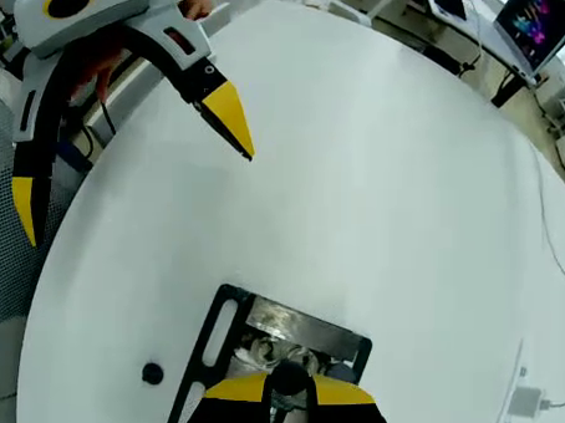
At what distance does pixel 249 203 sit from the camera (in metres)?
0.23

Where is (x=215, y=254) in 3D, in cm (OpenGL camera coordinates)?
(-5.4, -3.4, -20.8)

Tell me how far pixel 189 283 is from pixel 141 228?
0.07 metres

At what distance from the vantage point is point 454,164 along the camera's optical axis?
0.29 meters

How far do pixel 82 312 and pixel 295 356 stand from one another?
0.19 m

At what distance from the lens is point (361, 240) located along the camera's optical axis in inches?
9.07

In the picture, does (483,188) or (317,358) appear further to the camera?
(483,188)

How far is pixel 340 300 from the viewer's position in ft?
0.68

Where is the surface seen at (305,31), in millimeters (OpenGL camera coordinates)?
(35, 292, -352)

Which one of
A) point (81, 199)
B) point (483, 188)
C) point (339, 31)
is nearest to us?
point (81, 199)

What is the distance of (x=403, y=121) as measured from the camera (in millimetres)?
301

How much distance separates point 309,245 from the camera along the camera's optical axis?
222 millimetres

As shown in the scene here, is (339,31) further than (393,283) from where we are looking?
Yes

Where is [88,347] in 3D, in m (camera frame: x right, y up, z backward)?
(-0.171, -0.111, -0.161)

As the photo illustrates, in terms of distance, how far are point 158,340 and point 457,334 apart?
0.944ft

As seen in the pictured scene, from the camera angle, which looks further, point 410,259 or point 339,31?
point 339,31

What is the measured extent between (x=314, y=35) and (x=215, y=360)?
445 millimetres

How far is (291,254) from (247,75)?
0.22 meters

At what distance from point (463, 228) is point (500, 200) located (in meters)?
0.12

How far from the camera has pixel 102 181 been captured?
8.60 inches

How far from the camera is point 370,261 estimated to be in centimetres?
22.4

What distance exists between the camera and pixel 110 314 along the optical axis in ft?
0.58

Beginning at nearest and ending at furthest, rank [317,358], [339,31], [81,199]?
[317,358]
[81,199]
[339,31]
